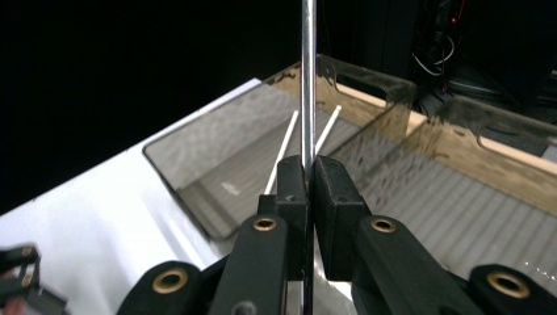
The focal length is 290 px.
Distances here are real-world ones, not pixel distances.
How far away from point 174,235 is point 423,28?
58.77 inches

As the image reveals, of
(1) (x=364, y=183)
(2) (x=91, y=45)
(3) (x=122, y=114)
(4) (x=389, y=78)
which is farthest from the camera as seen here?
(3) (x=122, y=114)

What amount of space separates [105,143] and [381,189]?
2.662 feet

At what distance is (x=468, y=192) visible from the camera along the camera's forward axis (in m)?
0.286

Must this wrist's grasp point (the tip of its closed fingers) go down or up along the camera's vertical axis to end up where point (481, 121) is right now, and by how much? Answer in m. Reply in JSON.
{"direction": "up", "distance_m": 0.042}

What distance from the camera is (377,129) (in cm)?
28.4

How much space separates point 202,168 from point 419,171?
9.97 inches

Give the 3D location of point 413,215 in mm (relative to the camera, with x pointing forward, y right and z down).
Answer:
(276, 131, 57)

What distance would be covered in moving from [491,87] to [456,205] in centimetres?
148.0

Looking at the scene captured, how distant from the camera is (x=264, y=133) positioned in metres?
0.398

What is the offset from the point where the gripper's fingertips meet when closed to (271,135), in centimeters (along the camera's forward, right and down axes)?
(28.1, -1.8, -3.7)

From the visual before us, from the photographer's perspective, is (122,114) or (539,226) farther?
(122,114)

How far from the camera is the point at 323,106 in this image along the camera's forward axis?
0.429 meters

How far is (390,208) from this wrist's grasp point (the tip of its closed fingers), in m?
0.207

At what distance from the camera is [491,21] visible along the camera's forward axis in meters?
1.313

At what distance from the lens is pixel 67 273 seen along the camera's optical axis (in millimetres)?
288

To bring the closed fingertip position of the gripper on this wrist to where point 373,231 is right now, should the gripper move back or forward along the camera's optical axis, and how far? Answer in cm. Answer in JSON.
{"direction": "back", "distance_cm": 4.7}

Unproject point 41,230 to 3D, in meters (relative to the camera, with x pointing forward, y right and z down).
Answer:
(0.335, -0.280, 0.086)

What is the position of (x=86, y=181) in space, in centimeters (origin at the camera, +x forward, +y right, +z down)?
(38.5, -26.1, 3.3)

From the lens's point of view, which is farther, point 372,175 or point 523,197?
point 523,197

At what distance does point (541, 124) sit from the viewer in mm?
239

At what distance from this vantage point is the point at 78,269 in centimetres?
29.0

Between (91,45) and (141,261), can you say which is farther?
(91,45)

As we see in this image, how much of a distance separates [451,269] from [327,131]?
0.209 meters

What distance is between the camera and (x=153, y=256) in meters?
0.288

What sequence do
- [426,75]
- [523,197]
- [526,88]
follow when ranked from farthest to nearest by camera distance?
[426,75] → [526,88] → [523,197]

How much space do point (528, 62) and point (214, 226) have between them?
4.814 feet
